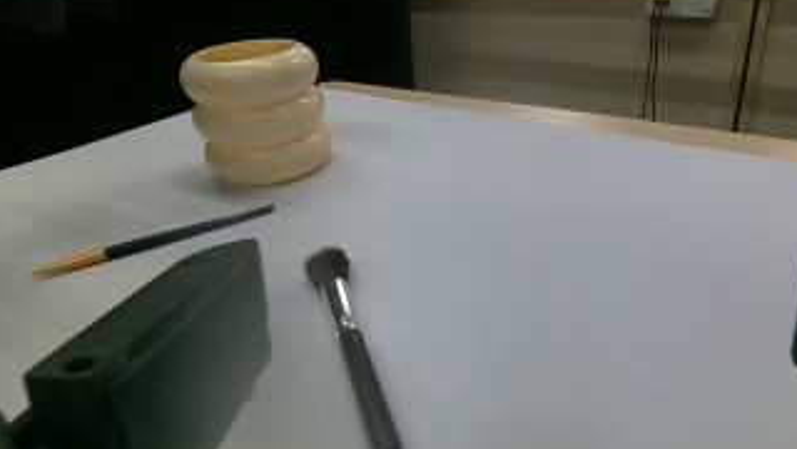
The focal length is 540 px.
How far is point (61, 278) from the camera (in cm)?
33.4
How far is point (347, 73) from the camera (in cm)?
133.8
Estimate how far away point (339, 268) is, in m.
0.303
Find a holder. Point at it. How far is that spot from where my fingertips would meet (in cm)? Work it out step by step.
Where the fingertips would meet: at (522, 252), depth ≈ 11.2 cm
Holder: at (252, 111), depth ≈ 39.9 cm
Forward = object depth - fingertip depth = 39.9 - 11.2 = 28.7 cm
Right of the fingertips ≈ -17.7 cm
Down from the fingertips ≈ -8.8 cm
Total distance = √(forward² + right² + down²) = √(28.7² + (-17.7)² + (-8.8)²) = 34.8 cm
